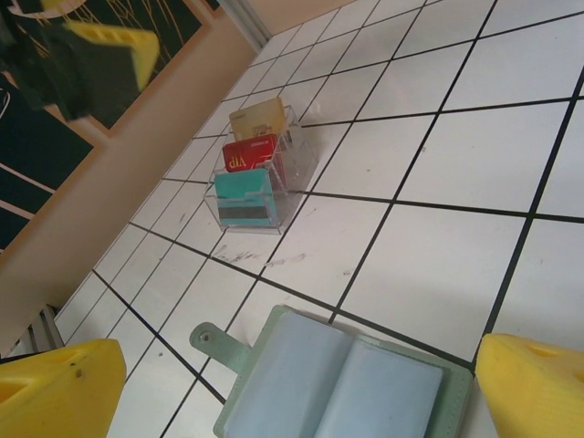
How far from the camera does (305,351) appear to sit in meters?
0.247

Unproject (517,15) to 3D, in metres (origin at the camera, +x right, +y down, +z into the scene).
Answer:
(0.212, -0.195, 0.335)

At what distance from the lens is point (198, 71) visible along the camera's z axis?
0.769m

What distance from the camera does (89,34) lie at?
8.91 inches

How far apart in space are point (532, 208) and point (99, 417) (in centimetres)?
24.4

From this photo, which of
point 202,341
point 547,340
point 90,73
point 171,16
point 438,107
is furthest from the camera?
point 171,16

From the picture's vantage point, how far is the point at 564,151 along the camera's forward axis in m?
0.229

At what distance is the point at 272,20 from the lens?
79.4cm

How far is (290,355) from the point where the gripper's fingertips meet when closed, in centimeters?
17.1

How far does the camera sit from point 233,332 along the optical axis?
0.317m

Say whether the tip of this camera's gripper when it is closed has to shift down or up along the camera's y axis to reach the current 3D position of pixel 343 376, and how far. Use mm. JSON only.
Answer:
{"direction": "down", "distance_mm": 61}

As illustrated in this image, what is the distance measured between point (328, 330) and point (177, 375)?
170mm

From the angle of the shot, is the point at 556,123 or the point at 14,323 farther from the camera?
the point at 14,323

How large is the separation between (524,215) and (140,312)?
40.4cm

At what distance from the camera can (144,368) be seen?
0.364 m

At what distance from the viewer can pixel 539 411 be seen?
70 mm

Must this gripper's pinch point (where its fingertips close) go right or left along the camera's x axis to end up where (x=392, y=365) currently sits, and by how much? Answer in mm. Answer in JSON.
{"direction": "right", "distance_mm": 57}

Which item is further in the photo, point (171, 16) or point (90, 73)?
point (171, 16)

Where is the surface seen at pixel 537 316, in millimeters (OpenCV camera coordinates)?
(128, 49, 186)

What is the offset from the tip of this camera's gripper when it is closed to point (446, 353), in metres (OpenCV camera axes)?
(0.086, 0.040, 0.110)

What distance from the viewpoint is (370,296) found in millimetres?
254

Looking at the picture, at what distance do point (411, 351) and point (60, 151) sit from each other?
664mm

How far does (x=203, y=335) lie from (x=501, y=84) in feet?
1.028

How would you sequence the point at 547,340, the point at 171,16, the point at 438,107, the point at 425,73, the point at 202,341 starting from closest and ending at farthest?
the point at 547,340 < the point at 202,341 < the point at 438,107 < the point at 425,73 < the point at 171,16

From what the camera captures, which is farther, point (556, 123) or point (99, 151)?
point (99, 151)

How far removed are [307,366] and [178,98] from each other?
66.2cm

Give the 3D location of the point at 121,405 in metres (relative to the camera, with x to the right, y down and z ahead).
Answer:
(-0.167, 0.179, 0.350)
